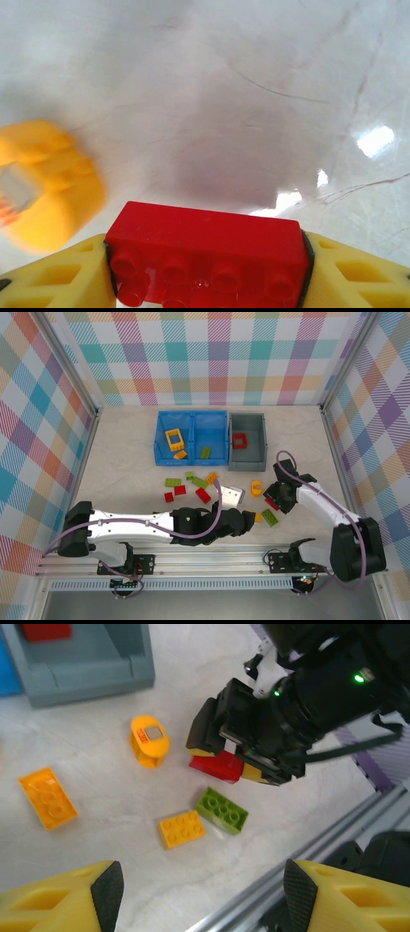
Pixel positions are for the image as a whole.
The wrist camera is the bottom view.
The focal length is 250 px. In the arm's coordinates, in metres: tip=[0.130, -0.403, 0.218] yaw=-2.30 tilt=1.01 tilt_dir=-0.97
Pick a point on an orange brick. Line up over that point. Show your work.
Orange brick: at (48, 797)
Going straight down, the gripper lands at: (132, 902)
Error right in the picture ≈ -0.099 m
Error up in the picture ≈ 0.093 m
Picture right, in the arm's axes = (cos(yaw), sin(yaw)) = (cos(-2.30), sin(-2.30)) = (-0.666, -0.746)
Picture up, in the arm's axes = (-sin(yaw), cos(yaw)) = (0.746, -0.666)
Move = error right · picture right + error up · picture up = -0.099 · (-0.666, -0.746) + 0.093 · (0.746, -0.666) = (0.135, 0.012) m
Goal = tip + move = (0.130, -0.403) + (0.135, 0.012) = (0.265, -0.391) m
Distance to move = √(0.135² + 0.012²) = 0.136 m
Lined up already (within 0.02 m)? 0.136 ≥ 0.02, so no
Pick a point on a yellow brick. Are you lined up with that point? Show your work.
Yellow brick: at (181, 829)
Going straight down, the gripper lands at: (132, 902)
Error right in the picture ≈ 0.044 m
Error up in the picture ≈ 0.075 m
Picture right, in the arm's axes = (cos(yaw), sin(yaw)) = (cos(-2.30), sin(-2.30)) = (-0.666, -0.746)
Picture up, in the arm's axes = (-sin(yaw), cos(yaw)) = (0.746, -0.666)
Move = error right · picture right + error up · picture up = 0.044 · (-0.666, -0.746) + 0.075 · (0.746, -0.666) = (0.027, -0.083) m
Goal = tip + move = (0.130, -0.403) + (0.027, -0.083) = (0.157, -0.486) m
Distance to move = √(0.027² + (-0.083)²) = 0.087 m
Lined up (within 0.02 m)? 0.087 ≥ 0.02, so no
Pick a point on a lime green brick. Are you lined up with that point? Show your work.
Lime green brick: at (223, 811)
Going straight down, the gripper lands at: (132, 902)
Error right in the picture ≈ 0.098 m
Error up in the picture ≈ 0.106 m
Picture right, in the arm's axes = (cos(yaw), sin(yaw)) = (cos(-2.30), sin(-2.30)) = (-0.666, -0.746)
Picture up, in the arm's axes = (-sin(yaw), cos(yaw)) = (0.746, -0.666)
Move = error right · picture right + error up · picture up = 0.098 · (-0.666, -0.746) + 0.106 · (0.746, -0.666) = (0.014, -0.144) m
Goal = tip + move = (0.130, -0.403) + (0.014, -0.144) = (0.144, -0.547) m
Distance to move = √(0.014² + (-0.144)²) = 0.145 m
Lined up (within 0.02 m)? 0.145 ≥ 0.02, so no
